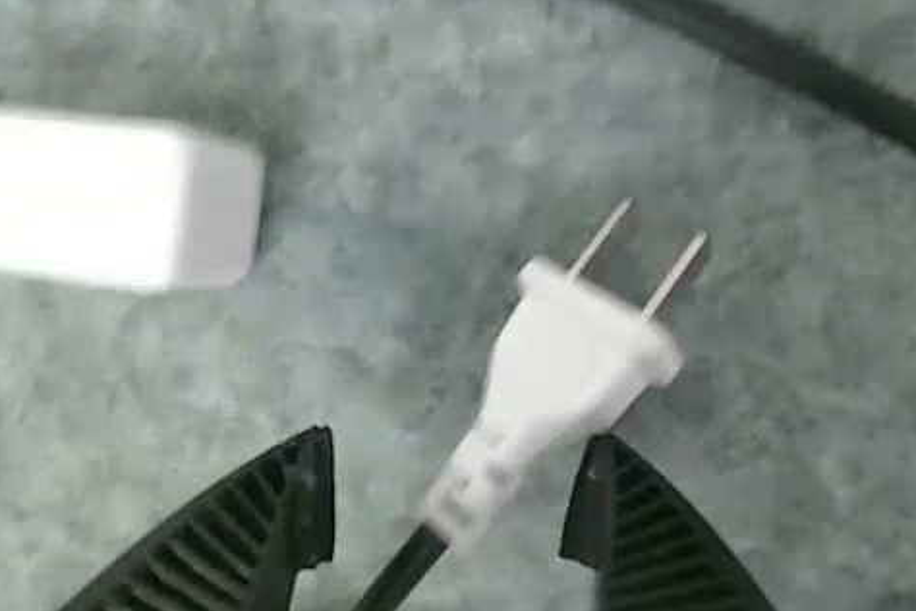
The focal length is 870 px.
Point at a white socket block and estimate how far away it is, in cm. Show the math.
Location: (66, 202)
Endpoints: (52, 281), (68, 113)
Apparent size = sqrt((68 - 52)^2 + (281 - 113)^2) = 169 px
Actual size: about 2.2 cm
Depth = focal length * actual size / apparent size = 870 * 2.2 / 169 = 11.3 cm
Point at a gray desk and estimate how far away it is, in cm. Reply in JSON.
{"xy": [8, 494], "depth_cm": 15.1}
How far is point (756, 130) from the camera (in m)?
0.126
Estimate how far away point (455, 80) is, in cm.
13.3
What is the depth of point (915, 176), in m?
0.123
